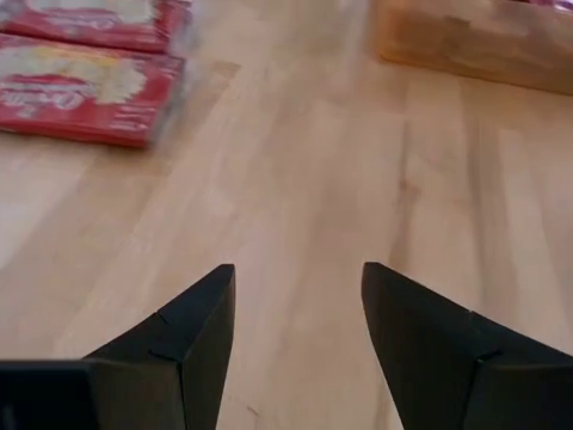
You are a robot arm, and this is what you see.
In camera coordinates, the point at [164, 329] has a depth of 0.067 metres.
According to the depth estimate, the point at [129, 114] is 0.251 metres from the camera.
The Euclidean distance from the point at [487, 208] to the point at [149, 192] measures 0.215 metres.
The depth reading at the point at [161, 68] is 0.288 metres.
